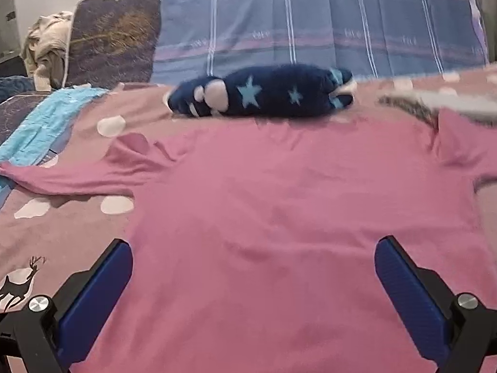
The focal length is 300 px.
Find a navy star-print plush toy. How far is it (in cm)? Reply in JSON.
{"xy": [286, 91], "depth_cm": 48.4}
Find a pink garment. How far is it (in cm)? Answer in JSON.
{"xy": [254, 328], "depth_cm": 18.9}
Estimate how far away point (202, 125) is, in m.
0.54
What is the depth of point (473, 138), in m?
0.37
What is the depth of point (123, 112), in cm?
69.3
